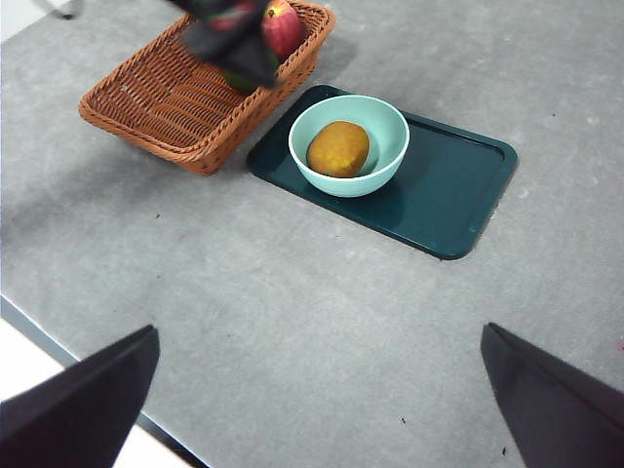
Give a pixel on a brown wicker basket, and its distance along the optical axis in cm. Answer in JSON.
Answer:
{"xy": [167, 108], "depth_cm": 56.0}

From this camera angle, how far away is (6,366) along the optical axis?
1.309 ft

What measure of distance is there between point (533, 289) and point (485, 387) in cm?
10.2

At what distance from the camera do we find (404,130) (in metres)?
0.439

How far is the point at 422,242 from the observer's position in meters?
0.424

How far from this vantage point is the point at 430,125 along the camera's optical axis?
50.8cm

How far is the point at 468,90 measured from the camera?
0.541 metres

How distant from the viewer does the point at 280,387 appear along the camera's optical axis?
36.3 centimetres

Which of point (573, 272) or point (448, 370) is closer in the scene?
point (448, 370)

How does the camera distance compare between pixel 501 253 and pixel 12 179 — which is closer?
pixel 501 253

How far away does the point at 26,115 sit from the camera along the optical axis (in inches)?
23.45

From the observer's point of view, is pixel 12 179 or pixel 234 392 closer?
pixel 234 392

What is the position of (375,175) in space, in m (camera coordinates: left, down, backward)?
(-0.052, -0.054, -0.407)

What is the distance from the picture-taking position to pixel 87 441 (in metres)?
0.092

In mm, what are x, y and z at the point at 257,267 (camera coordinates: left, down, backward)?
(61, 34, -429)

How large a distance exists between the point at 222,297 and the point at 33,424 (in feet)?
1.117

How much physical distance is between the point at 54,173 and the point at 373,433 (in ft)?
1.528

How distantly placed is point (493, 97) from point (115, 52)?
0.542m

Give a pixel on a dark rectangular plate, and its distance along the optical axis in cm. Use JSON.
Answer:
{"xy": [448, 195], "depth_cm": 45.2}
